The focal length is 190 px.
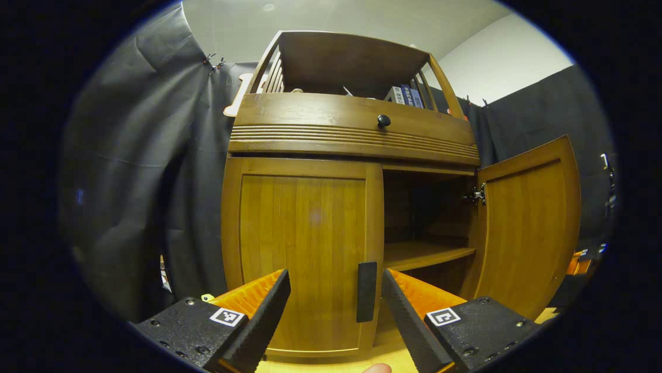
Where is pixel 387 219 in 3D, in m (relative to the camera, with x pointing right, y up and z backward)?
(0.200, -0.133, -0.636)

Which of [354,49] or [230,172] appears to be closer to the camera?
[230,172]

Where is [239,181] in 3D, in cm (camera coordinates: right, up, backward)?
(-14.0, 0.8, -26.3)

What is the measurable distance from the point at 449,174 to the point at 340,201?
0.248m

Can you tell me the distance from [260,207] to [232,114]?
61.3 cm

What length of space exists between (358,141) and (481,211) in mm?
323

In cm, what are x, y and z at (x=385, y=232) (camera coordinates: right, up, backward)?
(19.4, -18.6, -63.2)

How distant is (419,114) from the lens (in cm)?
33.7

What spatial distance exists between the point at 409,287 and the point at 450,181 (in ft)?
1.416

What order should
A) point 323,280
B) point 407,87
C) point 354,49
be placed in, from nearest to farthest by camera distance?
point 323,280 < point 354,49 < point 407,87

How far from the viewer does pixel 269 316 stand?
0.277ft

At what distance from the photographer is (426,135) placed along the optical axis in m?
0.325

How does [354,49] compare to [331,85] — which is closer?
[354,49]

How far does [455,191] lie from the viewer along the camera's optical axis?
41.3 centimetres

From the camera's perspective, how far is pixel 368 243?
0.278 meters

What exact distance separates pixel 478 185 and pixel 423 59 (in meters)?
0.543

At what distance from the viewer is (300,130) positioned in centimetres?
29.1

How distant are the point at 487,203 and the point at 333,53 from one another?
26.65 inches

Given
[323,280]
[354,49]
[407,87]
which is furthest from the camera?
[407,87]

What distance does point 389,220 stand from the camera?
637mm

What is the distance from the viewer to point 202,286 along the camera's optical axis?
0.516 meters

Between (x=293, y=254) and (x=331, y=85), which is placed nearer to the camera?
(x=293, y=254)

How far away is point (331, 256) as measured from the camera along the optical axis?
269mm
